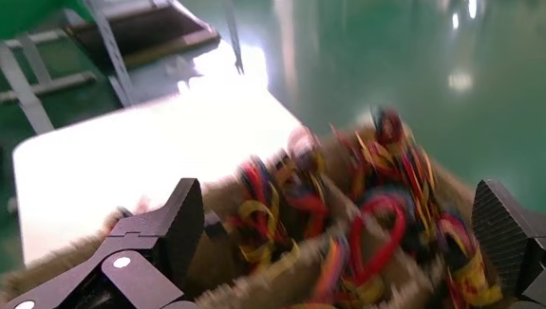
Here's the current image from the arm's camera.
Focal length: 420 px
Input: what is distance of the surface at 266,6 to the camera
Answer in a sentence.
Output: The camera is 3.11 metres from the surface at 266,6.
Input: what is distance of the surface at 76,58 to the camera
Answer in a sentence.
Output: The camera is 2.66 metres from the surface at 76,58.
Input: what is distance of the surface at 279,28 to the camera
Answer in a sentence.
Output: The camera is 2.77 metres from the surface at 279,28.
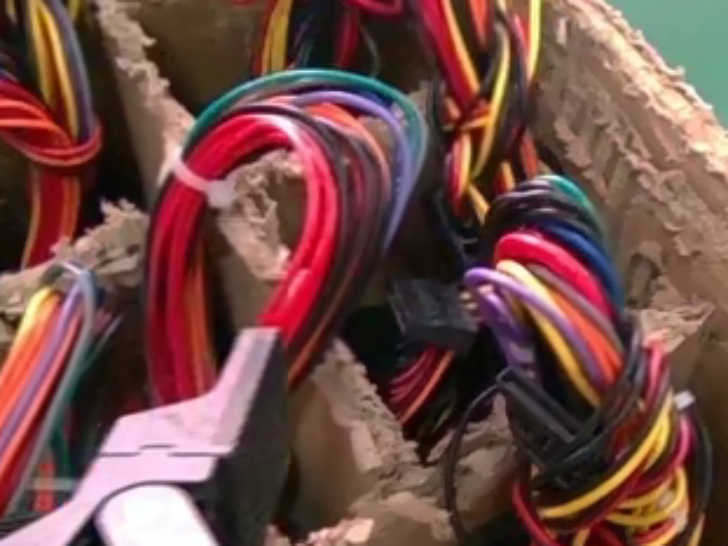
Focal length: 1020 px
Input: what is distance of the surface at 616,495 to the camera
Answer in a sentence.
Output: The camera is 0.17 metres from the surface at 616,495.
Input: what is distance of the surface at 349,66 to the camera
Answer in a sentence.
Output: The camera is 0.26 metres from the surface at 349,66.
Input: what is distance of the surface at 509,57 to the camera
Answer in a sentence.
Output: The camera is 0.21 metres from the surface at 509,57.
